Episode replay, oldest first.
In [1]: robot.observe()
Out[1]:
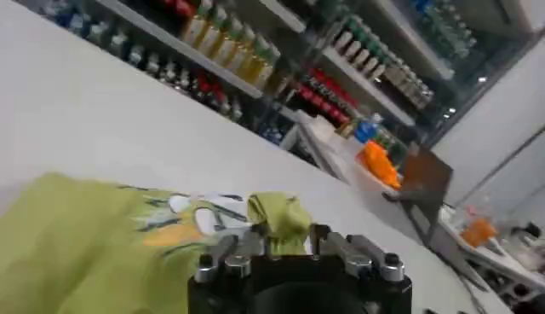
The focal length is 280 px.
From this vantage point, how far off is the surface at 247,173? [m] Estimated at 0.477 m.
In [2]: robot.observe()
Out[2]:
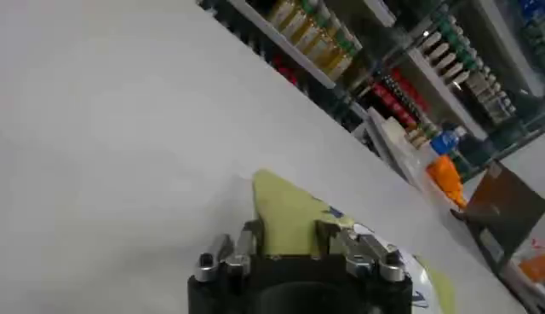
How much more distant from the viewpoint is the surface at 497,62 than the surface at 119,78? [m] Around 1.243 m deeper.
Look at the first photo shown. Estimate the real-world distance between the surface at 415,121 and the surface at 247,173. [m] Around 1.704 m, point to point.
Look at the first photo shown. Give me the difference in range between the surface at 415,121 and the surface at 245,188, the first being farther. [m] 1.403 m farther.
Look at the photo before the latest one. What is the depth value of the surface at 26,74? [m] Around 0.320 m.
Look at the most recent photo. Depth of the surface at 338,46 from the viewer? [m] Close to 1.181 m.
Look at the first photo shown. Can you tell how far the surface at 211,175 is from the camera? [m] The camera is 0.402 m from the surface at 211,175.
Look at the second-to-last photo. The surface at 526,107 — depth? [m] Roughly 2.082 m.
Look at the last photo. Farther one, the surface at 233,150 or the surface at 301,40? The surface at 301,40 lies farther out.
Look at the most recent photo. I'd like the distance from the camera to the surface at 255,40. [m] The surface at 255,40 sits about 1.269 m away.
